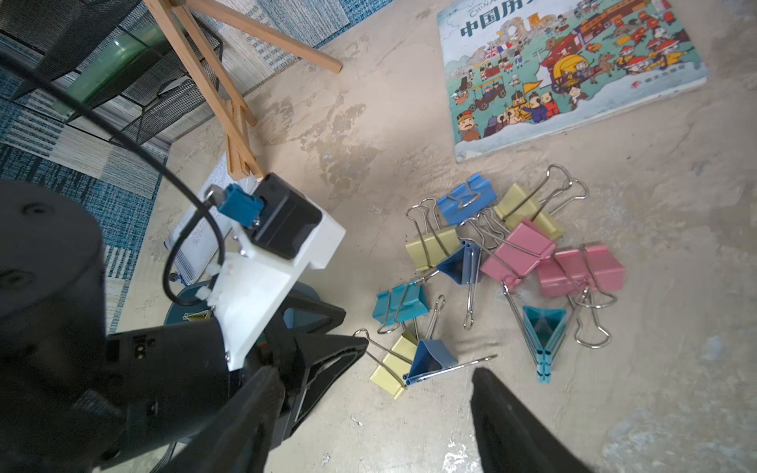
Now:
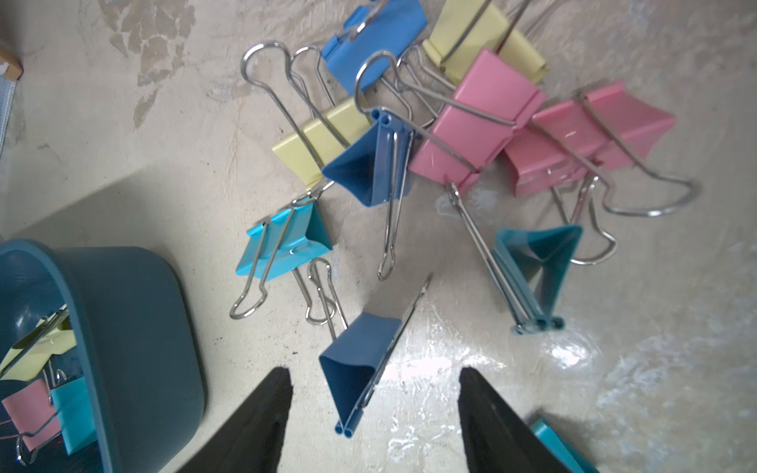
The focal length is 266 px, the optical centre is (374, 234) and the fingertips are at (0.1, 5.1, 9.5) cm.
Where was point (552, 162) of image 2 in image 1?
[558, 279]
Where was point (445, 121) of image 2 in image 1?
[501, 249]
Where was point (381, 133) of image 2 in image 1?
[466, 250]
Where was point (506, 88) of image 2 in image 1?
[534, 239]
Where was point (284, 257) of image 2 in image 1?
[405, 310]
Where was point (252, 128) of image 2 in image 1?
[389, 231]
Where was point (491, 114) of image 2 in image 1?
[527, 250]
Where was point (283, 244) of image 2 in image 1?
[404, 302]
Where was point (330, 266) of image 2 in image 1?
[430, 319]
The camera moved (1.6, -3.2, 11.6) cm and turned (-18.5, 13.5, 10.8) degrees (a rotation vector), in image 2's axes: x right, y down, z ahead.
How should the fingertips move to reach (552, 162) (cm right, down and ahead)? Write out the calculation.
Same point in image 1: (558, 279)
Lens distortion: small
Without the rotation = (558, 279) rotated by (18.5, -13.5, -10.8) degrees = (476, 166)
Parallax in x = 476 - 552 = -76 px
Pixels from centre = 476 - 374 = 102 px
Depth = (focal length * move right - pixels from centre * move ahead) / parallax = (266 * 1.6 - 102 * 11.6) / (-76) = (425.6 - 1183.2) / (-76) = -757.6 / (-76) = 10.0 cm
Right of the camera: about 6.8 cm
Down from the camera: about -2.5 cm
Offset = (right, down, depth) - fingertips = (6.8, -2.5, 10.0) - (0.1, 5.1, 9.5) = (6.7, -7.6, 0.5) cm
Would closing now pinch that exact spot? no
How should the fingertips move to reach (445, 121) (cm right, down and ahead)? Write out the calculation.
Same point in image 1: (501, 249)
Lens distortion: small, but non-square pixels can throw off triangulation
Estimated depth: about 11.0 cm
Right of the camera: about 3.0 cm
Down from the camera: about -4.4 cm
Offset = (right, down, depth) - fingertips = (3.0, -4.4, 11.0) - (0.1, 5.1, 9.5) = (2.9, -9.5, 1.5) cm
Would closing now pinch that exact spot? no
